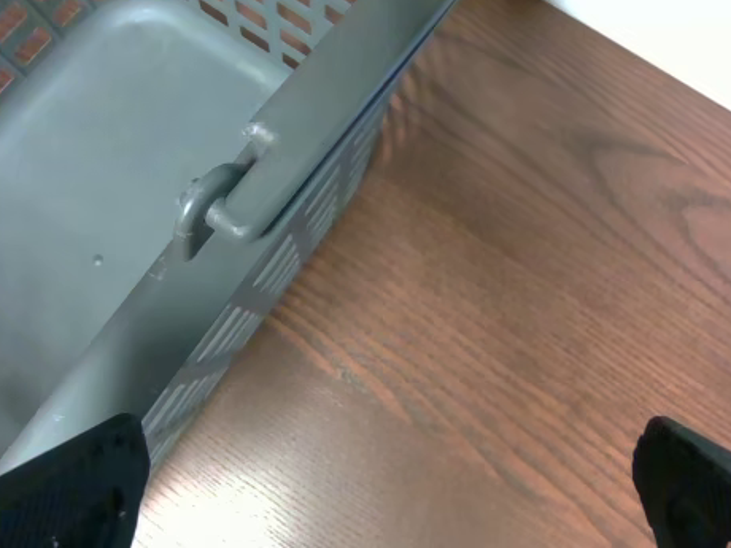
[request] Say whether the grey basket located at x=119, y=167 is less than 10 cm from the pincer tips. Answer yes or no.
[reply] no
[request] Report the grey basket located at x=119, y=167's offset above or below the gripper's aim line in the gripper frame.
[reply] 3.0 cm down
